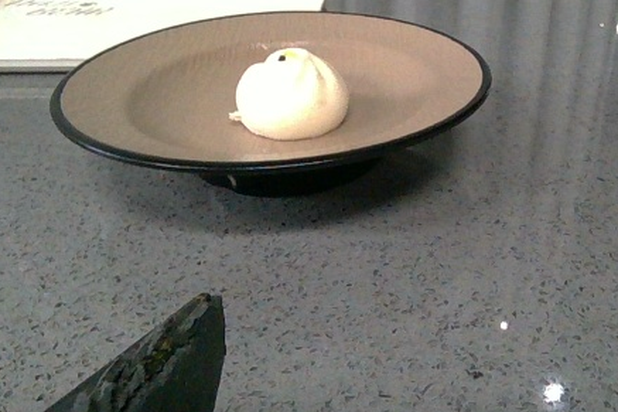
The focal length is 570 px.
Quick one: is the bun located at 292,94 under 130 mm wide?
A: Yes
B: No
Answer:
A
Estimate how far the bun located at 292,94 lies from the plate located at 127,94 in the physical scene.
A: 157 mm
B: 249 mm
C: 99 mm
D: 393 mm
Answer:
C
